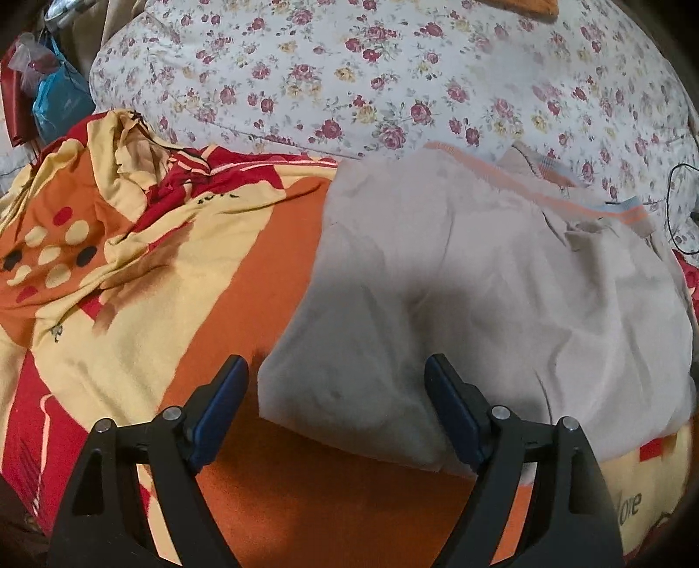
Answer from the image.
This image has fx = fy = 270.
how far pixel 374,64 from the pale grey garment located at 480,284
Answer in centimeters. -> 29.8
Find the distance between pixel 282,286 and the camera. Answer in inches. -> 6.5
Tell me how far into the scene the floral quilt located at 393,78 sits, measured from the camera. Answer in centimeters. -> 24.6
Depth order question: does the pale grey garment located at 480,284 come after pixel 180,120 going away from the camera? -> nope
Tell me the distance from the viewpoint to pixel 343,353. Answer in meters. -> 0.097
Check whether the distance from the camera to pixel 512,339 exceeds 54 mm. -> yep
